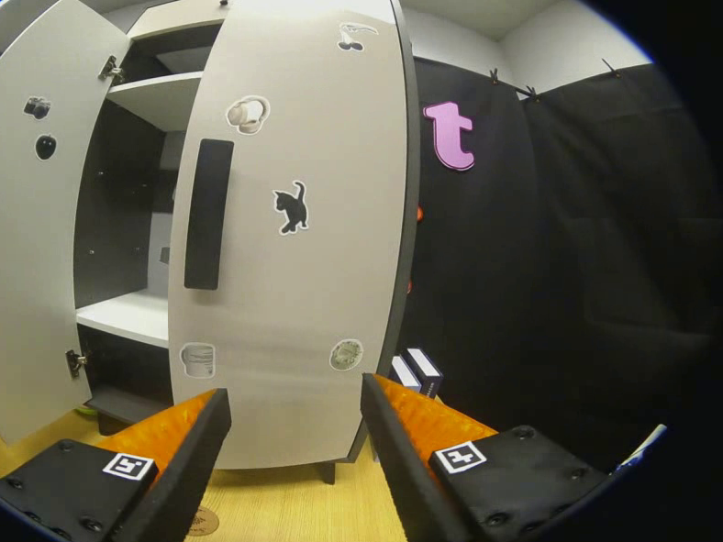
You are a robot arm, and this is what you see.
Work out whether the point at (66, 153) or the point at (515, 184) is the more distant one. Answer in a sentence. Answer: The point at (515, 184) is farther.
Under 10 cm from the camera, the point at (238, 100)? Yes or no? Answer: no
Find the distance between the point at (232, 106) and the camera. Tell me briefly. Answer: About 28.6 cm.
Please identify which of the point at (294, 104) and the point at (458, 71) is nearest the camera. Tell me briefly. Answer: The point at (294, 104), I think.
Tell me the distance between the camera and the point at (443, 167). Tell me briefly. Answer: Roughly 86.3 cm.
I need the actual distance from the point at (443, 167) to the point at (232, 106), not the on-screen one. Tell me briefly. Answer: Roughly 73.0 cm.
